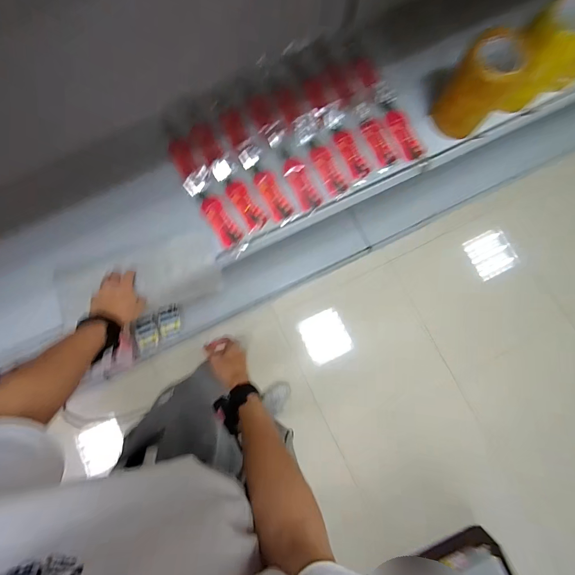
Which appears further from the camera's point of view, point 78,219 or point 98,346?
point 78,219

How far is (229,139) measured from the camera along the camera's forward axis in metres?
0.727

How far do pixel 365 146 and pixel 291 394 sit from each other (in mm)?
1060

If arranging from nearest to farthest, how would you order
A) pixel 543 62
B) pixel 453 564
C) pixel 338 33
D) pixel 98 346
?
pixel 98 346 → pixel 543 62 → pixel 338 33 → pixel 453 564

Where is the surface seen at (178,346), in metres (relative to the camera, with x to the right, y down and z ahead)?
(-0.478, 0.260, 1.365)

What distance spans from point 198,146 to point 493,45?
0.606m

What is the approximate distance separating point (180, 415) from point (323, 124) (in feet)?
2.283

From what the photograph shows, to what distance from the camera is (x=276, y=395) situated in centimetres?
134.1

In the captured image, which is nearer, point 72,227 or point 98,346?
point 98,346

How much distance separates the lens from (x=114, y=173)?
2.442 feet

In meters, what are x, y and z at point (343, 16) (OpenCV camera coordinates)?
(0.132, -0.636, 0.728)

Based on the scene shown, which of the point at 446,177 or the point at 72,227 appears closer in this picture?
the point at 72,227

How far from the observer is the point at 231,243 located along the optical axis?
692 millimetres

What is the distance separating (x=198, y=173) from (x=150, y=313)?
29.25 inches

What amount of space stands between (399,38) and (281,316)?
3.413 feet

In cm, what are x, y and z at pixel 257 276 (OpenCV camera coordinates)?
(-13.0, -4.9, 134.7)

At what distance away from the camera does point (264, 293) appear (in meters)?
1.376

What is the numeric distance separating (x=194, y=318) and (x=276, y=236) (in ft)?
2.409

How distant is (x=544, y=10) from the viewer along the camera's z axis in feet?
1.922

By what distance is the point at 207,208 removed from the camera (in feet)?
2.263

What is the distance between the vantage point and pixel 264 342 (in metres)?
1.404

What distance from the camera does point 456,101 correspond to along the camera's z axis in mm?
631

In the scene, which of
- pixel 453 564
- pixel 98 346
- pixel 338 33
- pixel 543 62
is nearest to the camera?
pixel 98 346
